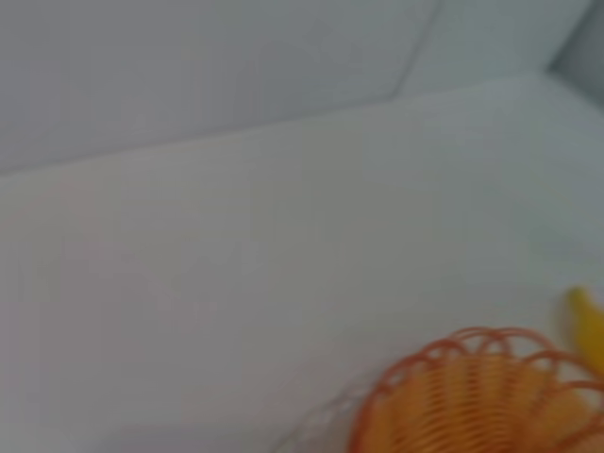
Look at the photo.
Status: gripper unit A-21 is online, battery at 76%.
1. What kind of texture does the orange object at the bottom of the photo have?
It has a woven, wicker-like texture with looped edging along its rim.
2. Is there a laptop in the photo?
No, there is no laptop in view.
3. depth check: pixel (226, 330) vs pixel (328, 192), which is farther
That would be pixel (328, 192).
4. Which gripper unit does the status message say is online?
The status message says gripper unit A-21 is online.
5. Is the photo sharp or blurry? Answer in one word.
Blurry
